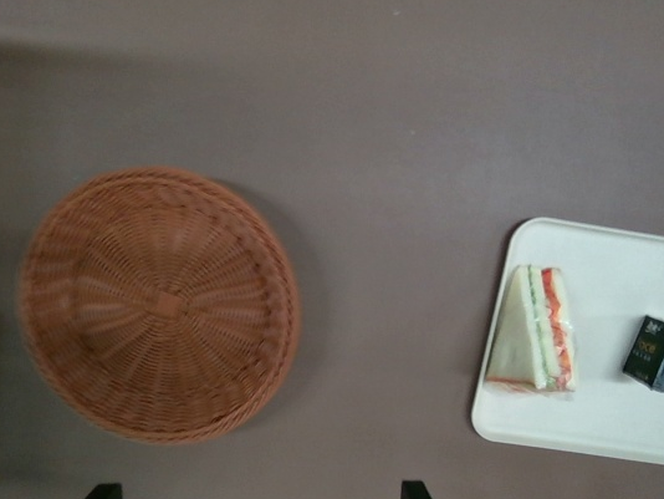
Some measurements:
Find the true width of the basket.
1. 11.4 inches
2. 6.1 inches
1
